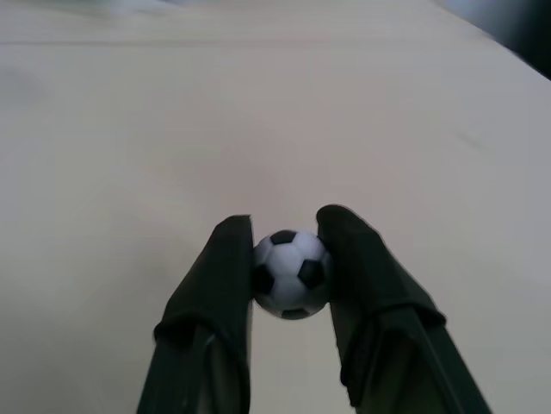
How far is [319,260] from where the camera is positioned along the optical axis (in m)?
0.08

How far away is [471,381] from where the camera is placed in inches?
2.15

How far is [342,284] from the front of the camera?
0.244 feet

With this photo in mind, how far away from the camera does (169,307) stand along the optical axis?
6.4 cm

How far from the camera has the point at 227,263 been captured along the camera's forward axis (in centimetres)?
7.0

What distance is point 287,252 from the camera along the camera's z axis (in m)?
0.08

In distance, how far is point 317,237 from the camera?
86 mm

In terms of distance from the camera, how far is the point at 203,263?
70 millimetres
